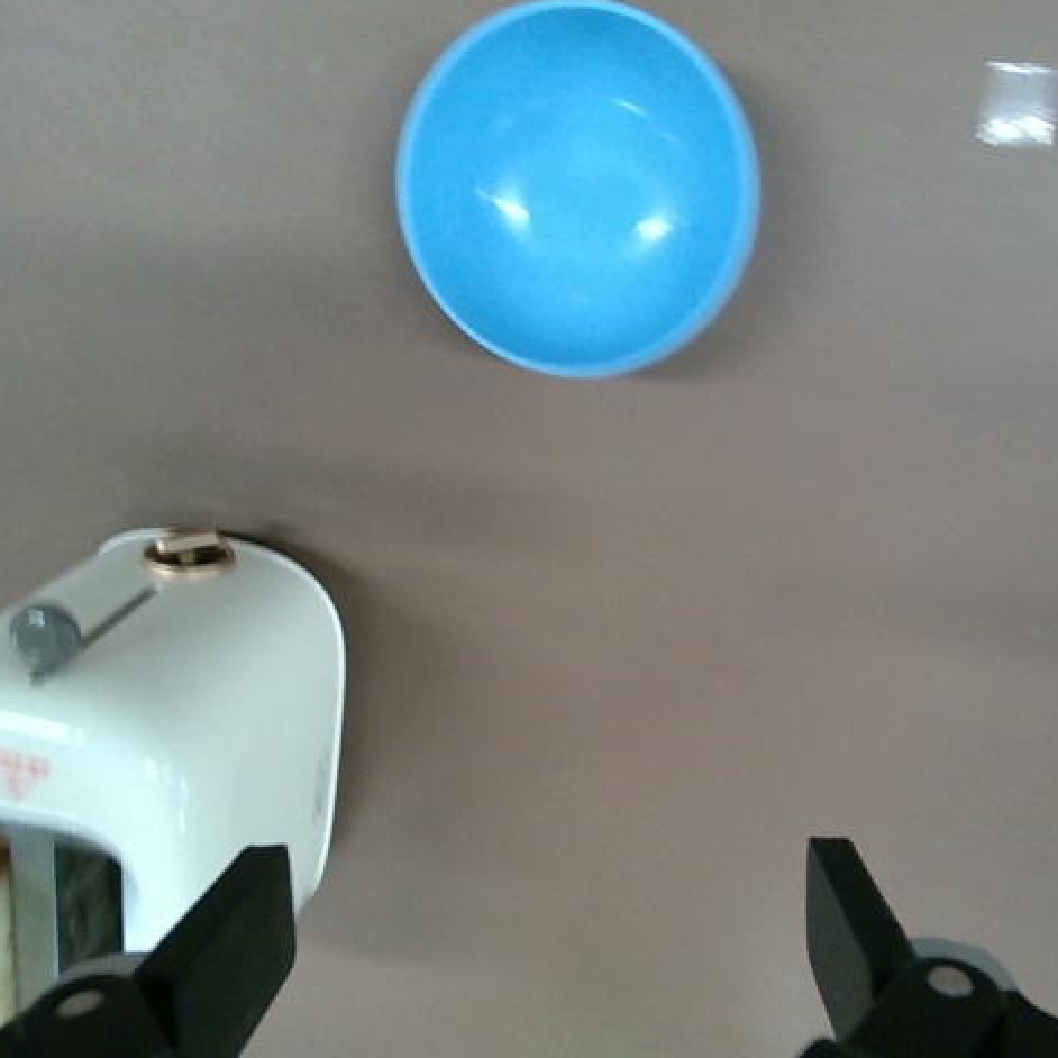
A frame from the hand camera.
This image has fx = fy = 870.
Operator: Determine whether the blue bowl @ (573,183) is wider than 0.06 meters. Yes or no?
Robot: yes
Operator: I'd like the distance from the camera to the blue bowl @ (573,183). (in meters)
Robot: 0.371
